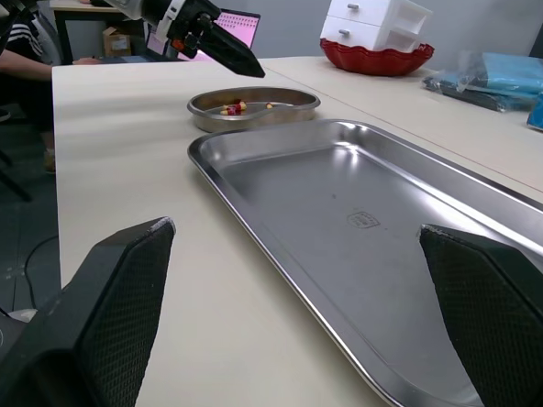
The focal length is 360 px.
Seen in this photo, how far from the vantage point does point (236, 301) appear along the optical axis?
195 millimetres

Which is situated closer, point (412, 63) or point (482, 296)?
point (482, 296)

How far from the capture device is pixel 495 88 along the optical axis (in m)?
0.575

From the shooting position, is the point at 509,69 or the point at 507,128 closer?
the point at 507,128

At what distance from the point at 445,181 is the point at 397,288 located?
0.148 meters

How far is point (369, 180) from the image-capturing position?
33.3 cm

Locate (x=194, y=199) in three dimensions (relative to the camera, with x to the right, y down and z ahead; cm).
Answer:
(-6.1, -0.3, 28.5)

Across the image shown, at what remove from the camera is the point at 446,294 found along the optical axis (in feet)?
0.287

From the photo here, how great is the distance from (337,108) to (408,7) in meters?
0.310

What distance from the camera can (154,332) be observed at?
0.278ft

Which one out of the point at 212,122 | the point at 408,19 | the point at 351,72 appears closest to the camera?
the point at 212,122

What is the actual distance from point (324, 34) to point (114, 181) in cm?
68.1

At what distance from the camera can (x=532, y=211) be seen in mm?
258

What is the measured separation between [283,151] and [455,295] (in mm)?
295

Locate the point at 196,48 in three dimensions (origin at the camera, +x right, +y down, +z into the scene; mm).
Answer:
(-83, -171, 392)

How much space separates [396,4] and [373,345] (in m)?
0.675

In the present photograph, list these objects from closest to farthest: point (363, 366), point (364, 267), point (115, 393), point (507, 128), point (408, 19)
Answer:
1. point (115, 393)
2. point (363, 366)
3. point (364, 267)
4. point (507, 128)
5. point (408, 19)

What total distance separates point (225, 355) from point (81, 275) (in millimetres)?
116

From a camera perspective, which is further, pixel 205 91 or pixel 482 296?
pixel 205 91

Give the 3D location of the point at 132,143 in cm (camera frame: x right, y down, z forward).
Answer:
(-14.6, -6.3, 37.2)

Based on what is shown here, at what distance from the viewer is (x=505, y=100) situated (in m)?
0.576

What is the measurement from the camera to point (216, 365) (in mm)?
161

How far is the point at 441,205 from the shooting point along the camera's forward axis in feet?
0.991
